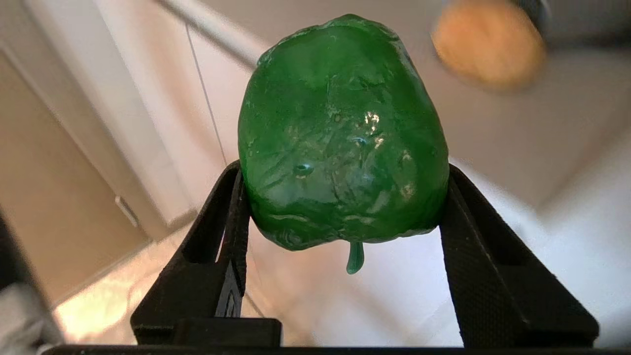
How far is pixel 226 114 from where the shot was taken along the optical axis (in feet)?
1.74

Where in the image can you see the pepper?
(342,133)

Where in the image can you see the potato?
(488, 44)

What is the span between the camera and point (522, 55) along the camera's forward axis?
26.2cm

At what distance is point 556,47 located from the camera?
0.28 metres
